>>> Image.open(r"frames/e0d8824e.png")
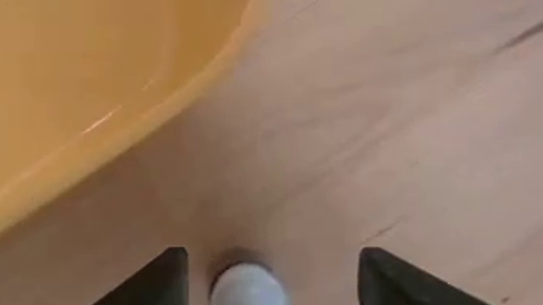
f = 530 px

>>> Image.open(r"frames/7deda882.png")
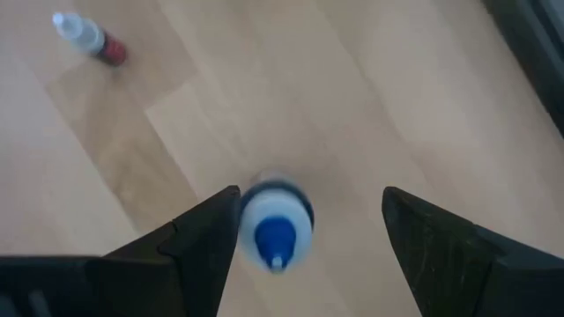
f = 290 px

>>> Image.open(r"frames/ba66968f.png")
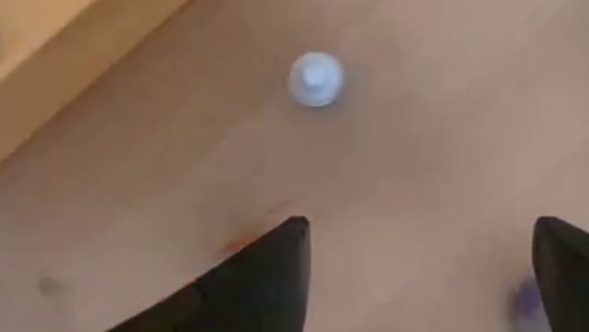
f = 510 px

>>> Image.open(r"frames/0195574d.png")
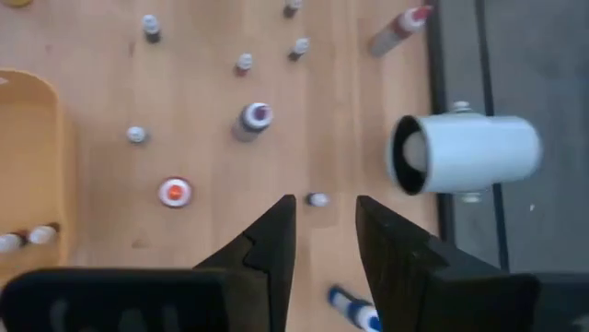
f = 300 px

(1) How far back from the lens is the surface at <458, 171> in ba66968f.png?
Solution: 19.6 centimeters
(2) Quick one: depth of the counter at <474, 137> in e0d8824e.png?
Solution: 15.8 centimeters
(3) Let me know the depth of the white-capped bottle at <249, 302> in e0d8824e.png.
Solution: 11.3 centimeters
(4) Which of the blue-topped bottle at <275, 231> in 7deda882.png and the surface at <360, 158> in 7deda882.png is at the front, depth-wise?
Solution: the blue-topped bottle at <275, 231> in 7deda882.png
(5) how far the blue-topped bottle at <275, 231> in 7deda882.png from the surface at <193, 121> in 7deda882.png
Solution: 12.5 centimeters
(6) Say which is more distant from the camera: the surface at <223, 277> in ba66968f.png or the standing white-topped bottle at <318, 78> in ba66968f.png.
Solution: the standing white-topped bottle at <318, 78> in ba66968f.png
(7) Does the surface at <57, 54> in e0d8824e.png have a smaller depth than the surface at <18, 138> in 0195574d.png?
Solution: yes
